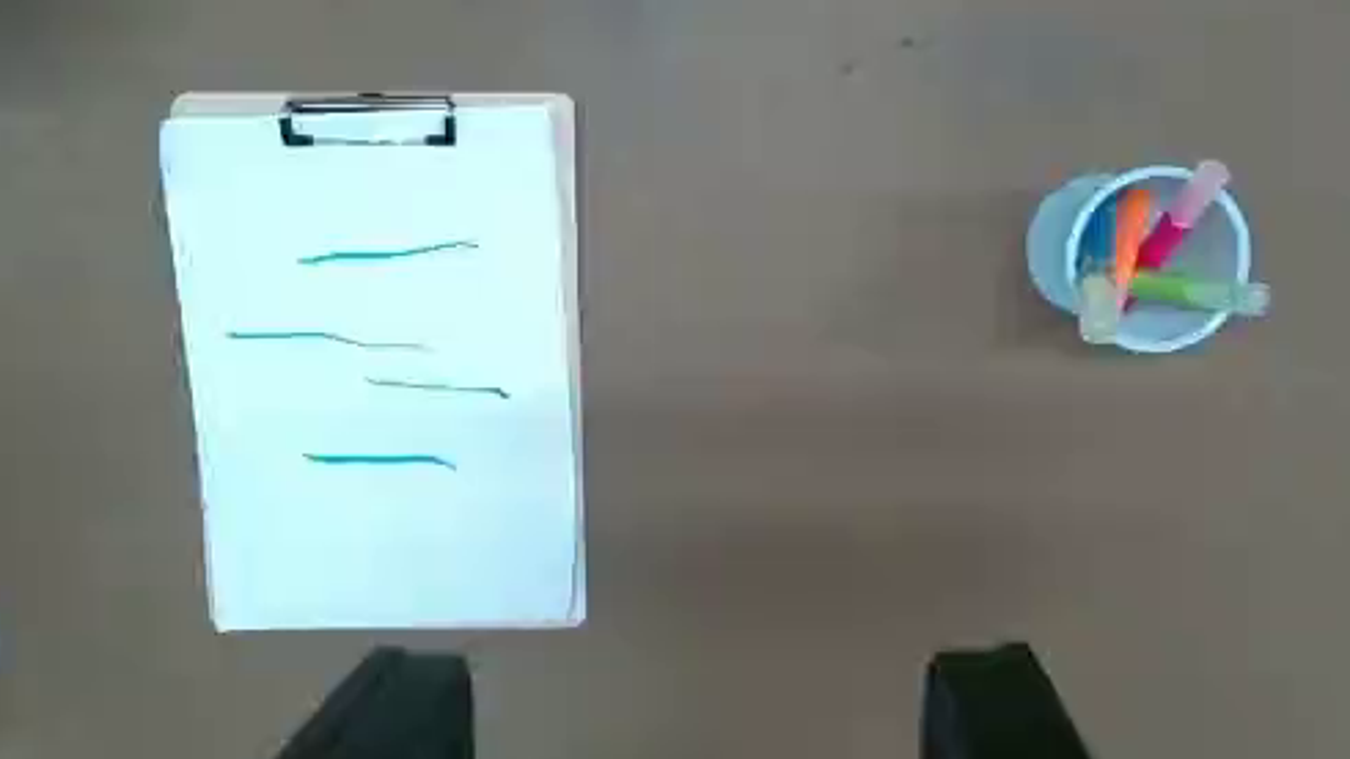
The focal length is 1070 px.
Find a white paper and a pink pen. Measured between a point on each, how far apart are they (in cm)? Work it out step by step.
White paper: pixel (383, 402), depth ≈ 60.6 cm
Pink pen: pixel (1208, 182), depth ≈ 50.6 cm
Gap in the image plane ≈ 44.4 cm
Depth gap = 60.6 - 50.6 = 10.0 cm
Straight-line distance = √(gap in the image plane² + depth gap²) = √(44.4² + 10.0²) = 45.5 cm
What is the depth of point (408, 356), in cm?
60.3
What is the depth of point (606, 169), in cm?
59.2
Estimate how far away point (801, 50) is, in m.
0.586
